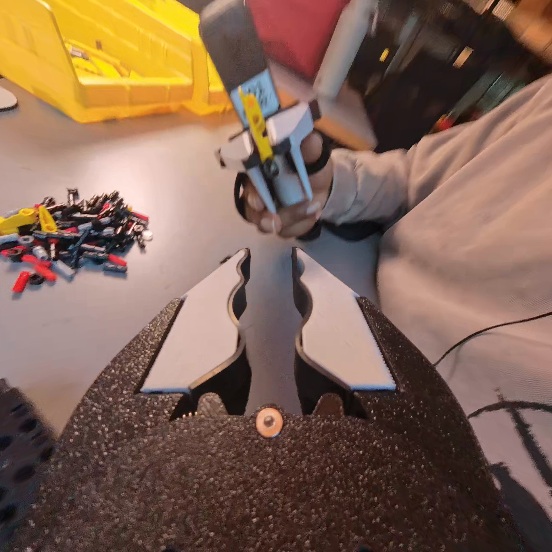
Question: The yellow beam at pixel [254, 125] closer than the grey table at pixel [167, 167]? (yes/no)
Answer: yes

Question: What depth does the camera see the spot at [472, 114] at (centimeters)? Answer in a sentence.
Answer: From the lens, the spot at [472, 114] is about 426.5 cm away.

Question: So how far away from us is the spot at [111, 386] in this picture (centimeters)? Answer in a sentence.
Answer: The depth of the spot at [111, 386] is 6.3 cm.

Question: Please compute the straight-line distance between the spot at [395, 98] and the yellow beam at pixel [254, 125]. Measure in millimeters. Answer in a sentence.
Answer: In the real scene, the spot at [395, 98] and the yellow beam at pixel [254, 125] are separated by 1399 mm, point to point.

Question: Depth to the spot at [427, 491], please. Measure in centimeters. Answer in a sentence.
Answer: The camera is separated from the spot at [427, 491] by 4.3 cm.

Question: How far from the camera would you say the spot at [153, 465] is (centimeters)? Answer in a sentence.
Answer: The spot at [153, 465] appears at a camera distance of 4.5 cm.

